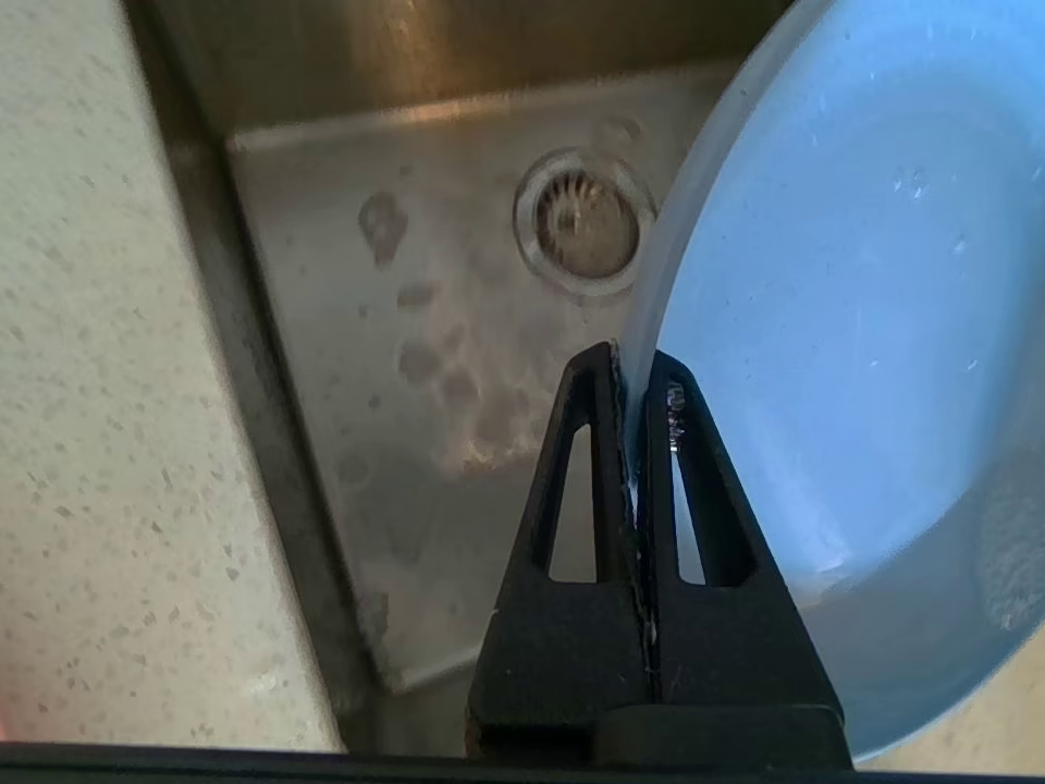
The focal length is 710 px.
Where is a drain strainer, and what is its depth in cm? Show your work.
Position in the image: (584, 208)
Edges: (559, 285), (602, 155)
Apparent size = sqrt((602 - 559)**2 + (285 - 155)**2) = 137 px
Real size ~ 11.0 cm
Depth = focal length * real size / apparent size = 710 * 11.0 / 137 = 57.0 cm
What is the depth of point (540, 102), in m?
0.530
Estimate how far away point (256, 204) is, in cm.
46.3
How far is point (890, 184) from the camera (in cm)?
16.9
